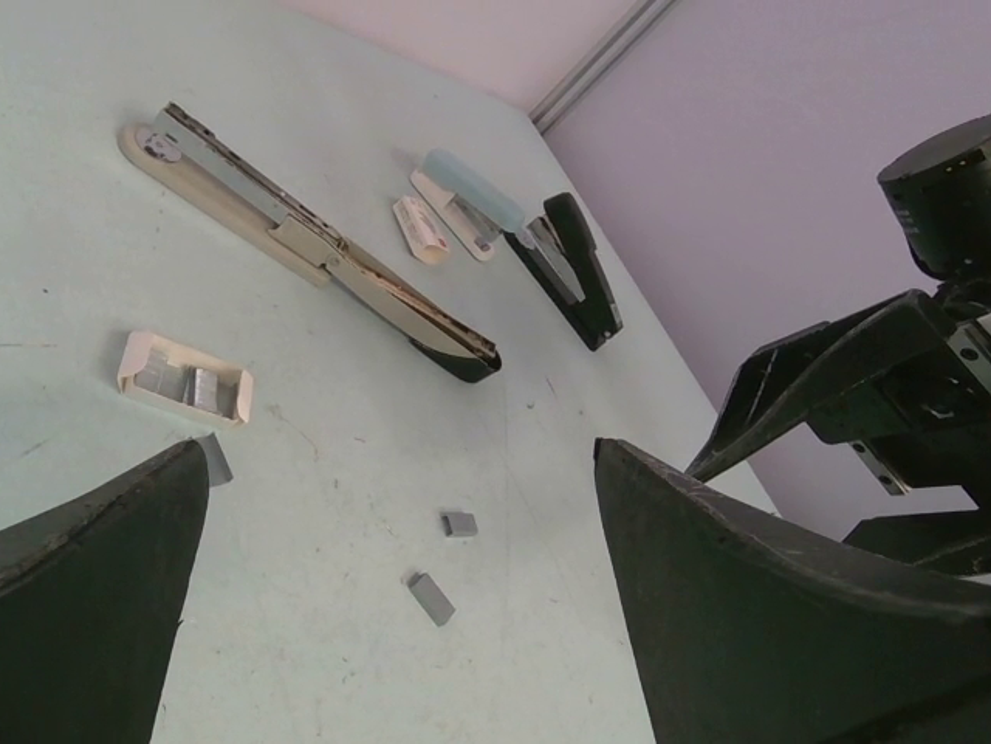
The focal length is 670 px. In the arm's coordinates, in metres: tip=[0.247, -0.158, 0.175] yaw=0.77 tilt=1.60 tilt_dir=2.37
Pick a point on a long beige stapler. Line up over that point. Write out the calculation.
Long beige stapler: pixel (174, 148)
Spot straight below the gripper: (130, 663)
Gap right in the picture: about -0.061 m (measured parallel to the ground, though from here the point appears right of the landing spot)
Gap up in the picture: about 0.282 m
Picture right, in the arm's axes = (cos(yaw), sin(yaw)) = (cos(0.77), sin(0.77)) = (0.718, 0.696)
Picture up, in the arm's axes = (-sin(yaw), cos(yaw)) = (-0.696, 0.718)
Move = gap right * picture right + gap up * picture up = -0.061 * (0.718, 0.696) + 0.282 * (-0.696, 0.718) = (-0.240, 0.160) m
New position = tip + move = (0.247, -0.158) + (-0.240, 0.160) = (0.007, 0.002) m
Distance to move = sqrt((-0.240)^2 + 0.160^2) = 0.288 m
Lined up already (within 0.02 m)? 0.288 >= 0.02, so no
